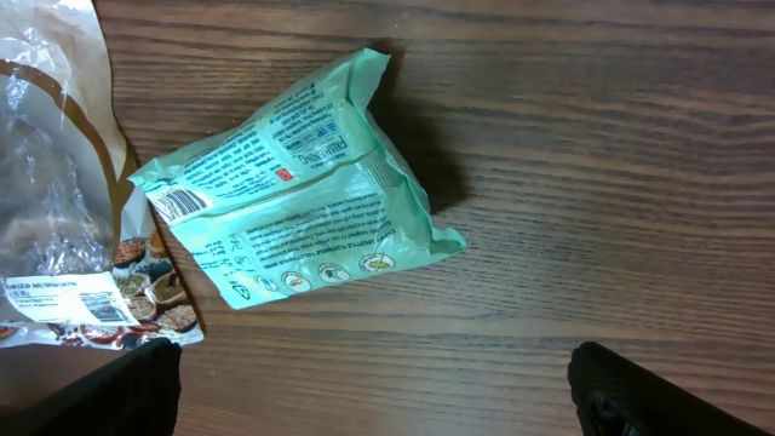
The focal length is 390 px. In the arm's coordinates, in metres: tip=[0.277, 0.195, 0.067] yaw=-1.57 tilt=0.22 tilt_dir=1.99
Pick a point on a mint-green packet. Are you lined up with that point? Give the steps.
Mint-green packet: pixel (292, 182)
Spot straight below the gripper: (411, 254)
Offset right in the image ~ -0.043 m
Offset up in the image ~ 0.020 m
Image right, in the arm's axes = (cos(yaw), sin(yaw)) = (cos(-1.57), sin(-1.57)) = (0.001, -1.000)
Image up, in the arm's axes = (-sin(yaw), cos(yaw)) = (1.000, 0.001)
Move = offset right * image right + offset up * image up = -0.043 * (0.001, -1.000) + 0.020 * (1.000, 0.001) = (0.020, 0.043) m
New position = tip + move = (0.277, 0.195) + (0.020, 0.043) = (0.297, 0.238) m
Distance to move = sqrt(0.020**2 + 0.043**2) = 0.047 m
Lined up (within 0.02 m)? 0.047 >= 0.02, so no
